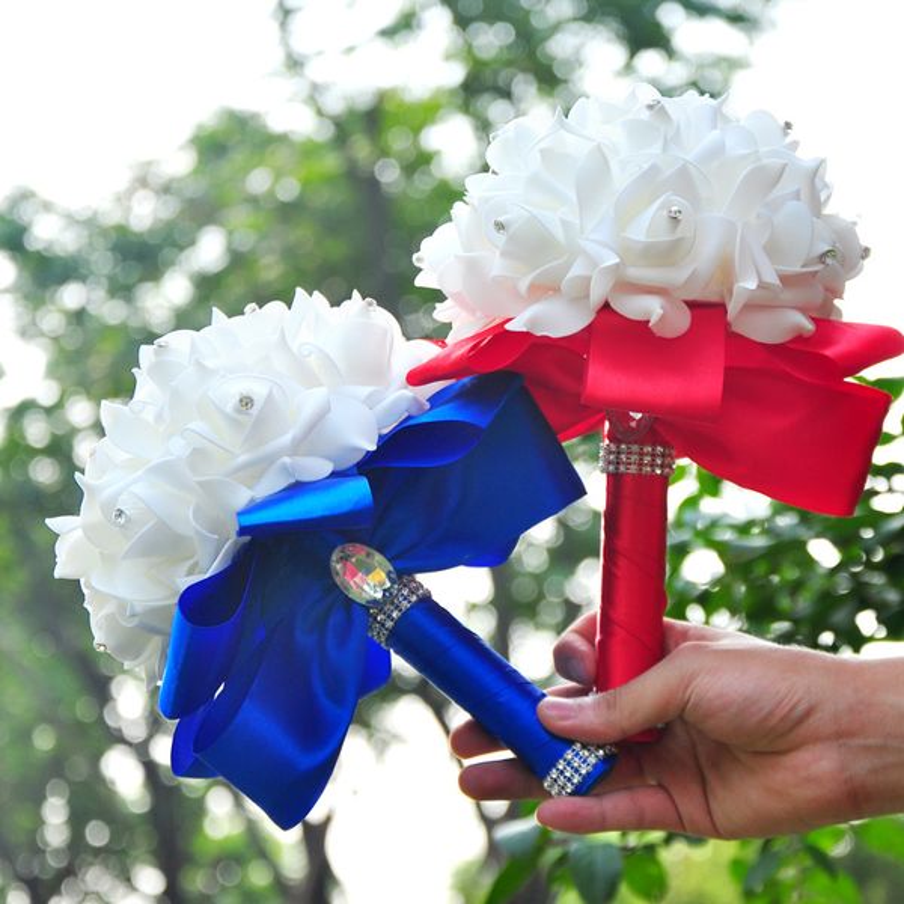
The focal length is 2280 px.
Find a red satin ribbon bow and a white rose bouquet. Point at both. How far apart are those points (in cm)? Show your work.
Red satin ribbon bow: at (711, 397), depth ≈ 97.7 cm
White rose bouquet: at (641, 225), depth ≈ 98.1 cm
Difference across the image ≈ 8.0 cm
Depth difference = 98.1 − 97.7 = 0.4 cm
Distance = √(difference across the image² + depth difference²) = √(8.0² + 0.4²) = 8.0 cm
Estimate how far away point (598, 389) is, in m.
0.98
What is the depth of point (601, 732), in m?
1.03
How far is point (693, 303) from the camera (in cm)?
101.4
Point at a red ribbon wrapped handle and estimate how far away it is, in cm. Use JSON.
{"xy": [633, 555], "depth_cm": 104.5}
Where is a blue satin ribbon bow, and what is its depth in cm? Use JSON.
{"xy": [291, 604], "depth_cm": 104.2}
